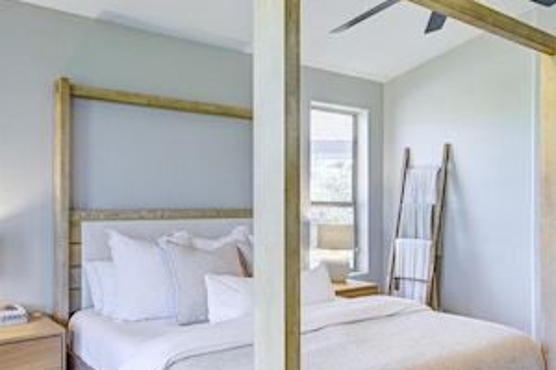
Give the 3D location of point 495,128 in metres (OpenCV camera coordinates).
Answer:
(1.86, -0.48, 4.61)

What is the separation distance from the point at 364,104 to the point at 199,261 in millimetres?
2964

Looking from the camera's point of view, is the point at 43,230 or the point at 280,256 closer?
the point at 280,256

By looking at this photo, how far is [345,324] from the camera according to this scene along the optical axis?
2458 millimetres

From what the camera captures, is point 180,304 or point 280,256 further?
point 180,304

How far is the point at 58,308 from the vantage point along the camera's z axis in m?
2.88

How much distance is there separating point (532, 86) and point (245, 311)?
3.25 m

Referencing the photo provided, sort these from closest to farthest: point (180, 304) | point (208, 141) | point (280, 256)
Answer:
point (280, 256), point (180, 304), point (208, 141)

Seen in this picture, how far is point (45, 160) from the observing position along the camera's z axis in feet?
9.74

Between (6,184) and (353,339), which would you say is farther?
(6,184)

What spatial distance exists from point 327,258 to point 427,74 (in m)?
2.17

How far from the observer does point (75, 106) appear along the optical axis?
10.3ft

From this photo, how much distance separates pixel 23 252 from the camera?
2.83m

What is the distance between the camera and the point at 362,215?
5173 millimetres

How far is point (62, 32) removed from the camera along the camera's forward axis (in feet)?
10.2

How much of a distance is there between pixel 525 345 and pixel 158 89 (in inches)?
111

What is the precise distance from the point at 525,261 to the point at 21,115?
4.14 meters

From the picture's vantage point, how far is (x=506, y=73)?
180 inches

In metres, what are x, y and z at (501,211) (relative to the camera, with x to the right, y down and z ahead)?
(1.91, 0.26, 4.55)

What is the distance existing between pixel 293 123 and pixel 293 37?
230mm

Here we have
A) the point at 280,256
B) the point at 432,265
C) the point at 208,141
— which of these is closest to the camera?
the point at 280,256

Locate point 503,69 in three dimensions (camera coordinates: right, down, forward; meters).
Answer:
(1.90, -0.99, 4.58)

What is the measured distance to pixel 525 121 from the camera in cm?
442
